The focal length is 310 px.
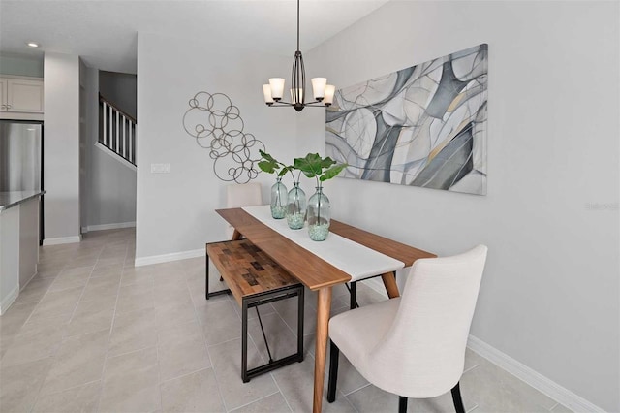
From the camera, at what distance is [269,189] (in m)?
4.41

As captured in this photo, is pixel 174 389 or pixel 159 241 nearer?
pixel 174 389

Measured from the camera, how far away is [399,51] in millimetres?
2613

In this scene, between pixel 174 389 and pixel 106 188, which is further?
pixel 106 188

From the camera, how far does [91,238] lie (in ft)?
16.0

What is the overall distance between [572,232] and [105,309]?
327cm

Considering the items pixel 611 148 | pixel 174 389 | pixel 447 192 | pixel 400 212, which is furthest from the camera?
pixel 400 212

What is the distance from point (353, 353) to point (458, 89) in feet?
5.93

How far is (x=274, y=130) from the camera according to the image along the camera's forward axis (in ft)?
14.1

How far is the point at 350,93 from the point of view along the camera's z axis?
10.6 ft

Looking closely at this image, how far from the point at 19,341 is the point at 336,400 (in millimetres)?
2153

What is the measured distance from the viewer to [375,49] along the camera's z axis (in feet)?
9.50

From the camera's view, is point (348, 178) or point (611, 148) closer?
point (611, 148)

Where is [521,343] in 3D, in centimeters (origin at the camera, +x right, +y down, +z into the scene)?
(125, 81, 184)

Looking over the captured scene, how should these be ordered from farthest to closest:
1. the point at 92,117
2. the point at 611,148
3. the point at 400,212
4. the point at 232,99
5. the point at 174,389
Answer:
1. the point at 92,117
2. the point at 232,99
3. the point at 400,212
4. the point at 174,389
5. the point at 611,148

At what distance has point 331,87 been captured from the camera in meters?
2.53

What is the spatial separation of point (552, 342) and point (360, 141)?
213cm

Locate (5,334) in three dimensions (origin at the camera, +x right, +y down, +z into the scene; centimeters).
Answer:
(-213, 90, 219)

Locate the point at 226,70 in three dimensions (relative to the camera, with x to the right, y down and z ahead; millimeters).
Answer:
(-1048, -1702, 3914)

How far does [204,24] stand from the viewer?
323 centimetres

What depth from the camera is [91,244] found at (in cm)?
449

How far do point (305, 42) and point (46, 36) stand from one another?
299cm

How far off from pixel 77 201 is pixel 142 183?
1840 mm
